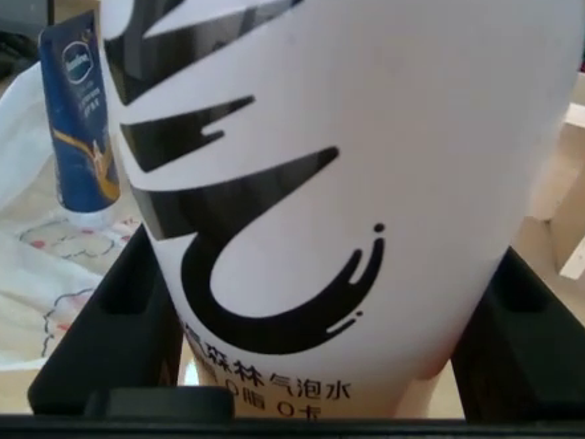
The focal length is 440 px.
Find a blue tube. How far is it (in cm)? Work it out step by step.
Pixel: (88, 179)
Opposite edges: (63, 22), (94, 227)
Size in pixels = √((94 − 63)² + (227 − 22)²) = 207 px
Real size ≈ 18.8 cm
Distance = focal length × real size / size in pixels = 440 × 18.8 / 207 = 40.0 cm
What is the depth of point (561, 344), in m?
0.072
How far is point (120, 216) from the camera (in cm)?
44.6
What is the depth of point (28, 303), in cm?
34.3
